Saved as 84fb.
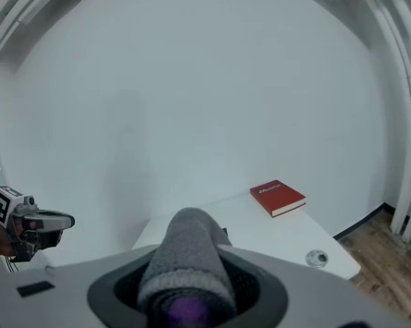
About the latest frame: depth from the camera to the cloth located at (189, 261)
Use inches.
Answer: 2.2 in
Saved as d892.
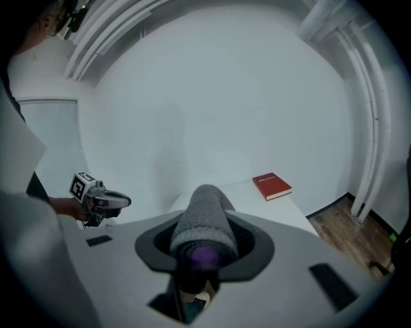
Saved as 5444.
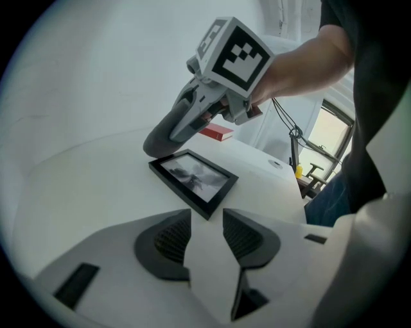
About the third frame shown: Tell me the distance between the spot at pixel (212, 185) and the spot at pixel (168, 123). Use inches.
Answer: 5.3 in
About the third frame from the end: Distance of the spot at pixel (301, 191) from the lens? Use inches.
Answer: 31.4 in
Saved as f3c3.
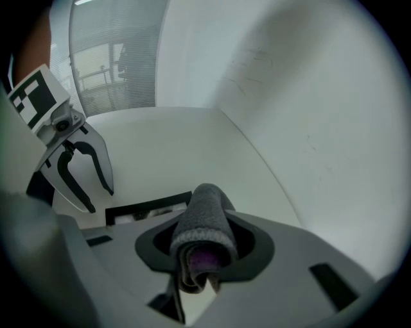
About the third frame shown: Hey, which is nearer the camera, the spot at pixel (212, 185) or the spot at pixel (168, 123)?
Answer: the spot at pixel (168, 123)
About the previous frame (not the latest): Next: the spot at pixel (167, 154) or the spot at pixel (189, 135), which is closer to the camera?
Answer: the spot at pixel (189, 135)
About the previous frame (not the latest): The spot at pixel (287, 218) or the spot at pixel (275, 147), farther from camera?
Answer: the spot at pixel (275, 147)
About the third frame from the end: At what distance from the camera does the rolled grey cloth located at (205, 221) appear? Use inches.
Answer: 2.3 in
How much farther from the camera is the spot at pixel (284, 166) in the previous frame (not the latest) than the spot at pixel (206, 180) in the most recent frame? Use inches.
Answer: 5.9 in
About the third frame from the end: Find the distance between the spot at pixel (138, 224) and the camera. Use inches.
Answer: 2.1 in
